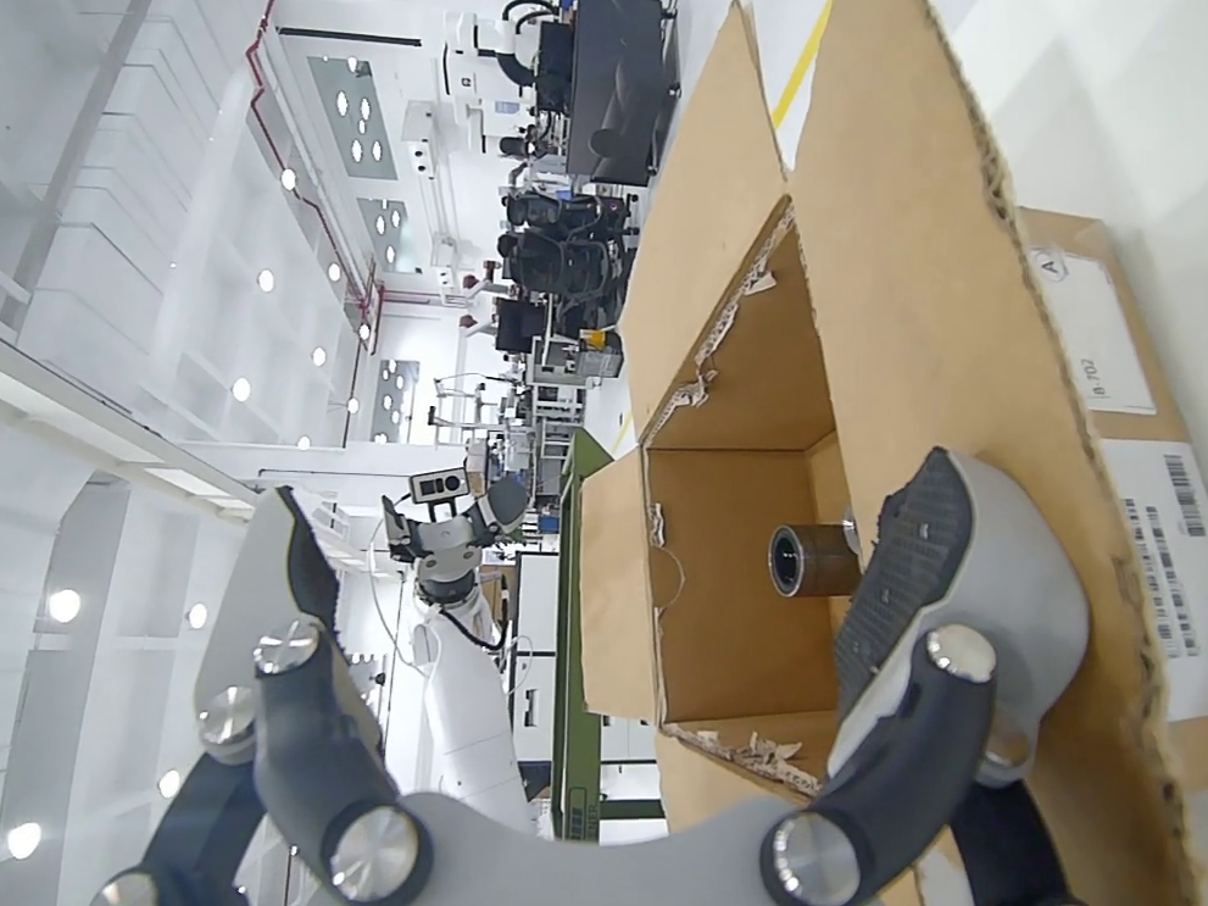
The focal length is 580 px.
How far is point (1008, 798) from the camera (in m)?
0.08
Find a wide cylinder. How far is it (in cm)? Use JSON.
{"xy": [810, 559], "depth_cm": 42.3}
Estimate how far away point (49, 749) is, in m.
3.91
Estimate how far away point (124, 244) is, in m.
4.39
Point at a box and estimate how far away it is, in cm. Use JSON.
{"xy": [766, 398], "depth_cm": 41.4}
